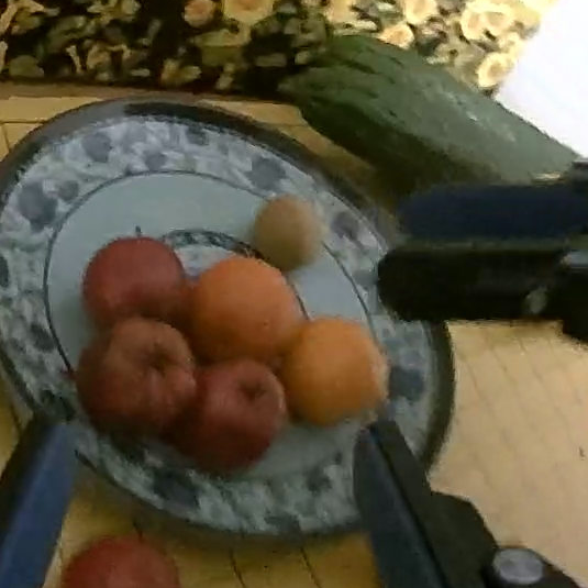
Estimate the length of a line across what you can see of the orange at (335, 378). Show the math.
Actual span ≈ 3.3 cm
Opposite edges: (316, 318), (348, 416)
Span in the image = √((348 − 316)² + (416 − 318)²) = 103 px
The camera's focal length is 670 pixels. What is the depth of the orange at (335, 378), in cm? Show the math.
Distance from the camera = focal length × actual span / span in the image = 670 × 3.3 / 103 = 21.5 cm
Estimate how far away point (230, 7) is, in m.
0.287
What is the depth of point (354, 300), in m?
0.262
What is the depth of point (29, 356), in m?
0.183
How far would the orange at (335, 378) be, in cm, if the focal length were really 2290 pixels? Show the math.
Distance from the camera = focal length × actual span / span in the image = 2290 × 3.3 / 103 = 73.4 cm
